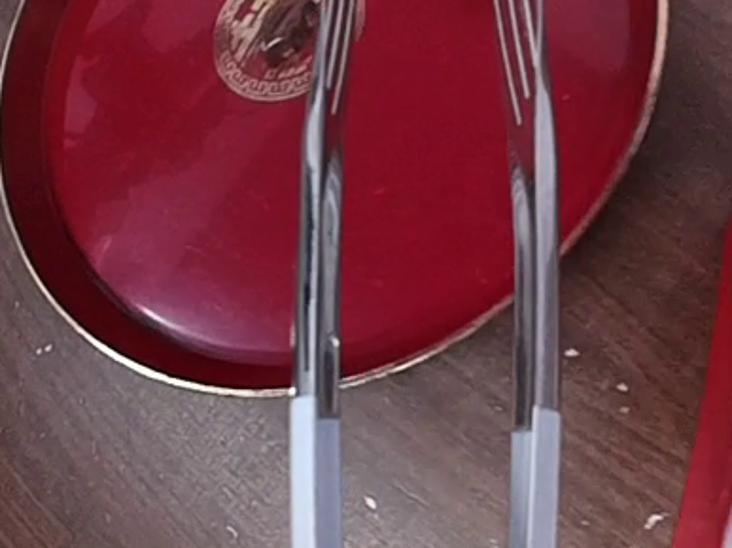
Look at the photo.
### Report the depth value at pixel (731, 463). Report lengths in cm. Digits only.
14.4

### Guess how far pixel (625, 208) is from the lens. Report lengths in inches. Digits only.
8.3

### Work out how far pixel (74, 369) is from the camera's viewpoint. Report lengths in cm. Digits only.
27.4

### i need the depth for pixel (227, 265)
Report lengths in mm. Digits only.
250

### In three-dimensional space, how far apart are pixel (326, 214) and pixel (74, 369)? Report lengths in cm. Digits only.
23.3

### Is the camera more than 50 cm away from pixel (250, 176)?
nope

